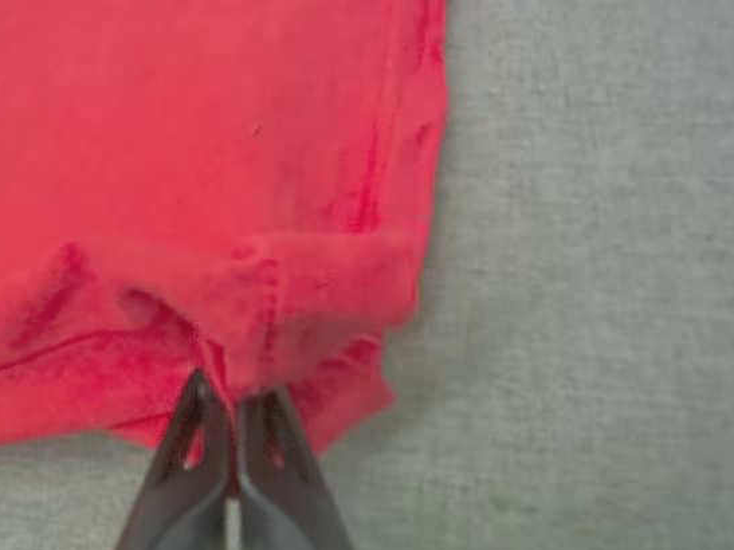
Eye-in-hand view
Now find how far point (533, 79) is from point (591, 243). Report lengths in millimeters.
roughly 49 millimeters
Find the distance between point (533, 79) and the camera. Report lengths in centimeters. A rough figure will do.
About 18 centimeters from the camera.
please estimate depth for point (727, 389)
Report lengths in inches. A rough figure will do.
I'd say 6 inches.
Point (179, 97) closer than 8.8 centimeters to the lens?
No
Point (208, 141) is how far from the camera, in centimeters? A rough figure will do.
Maybe 17 centimeters.
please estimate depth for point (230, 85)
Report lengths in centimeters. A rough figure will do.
17 centimeters, roughly.
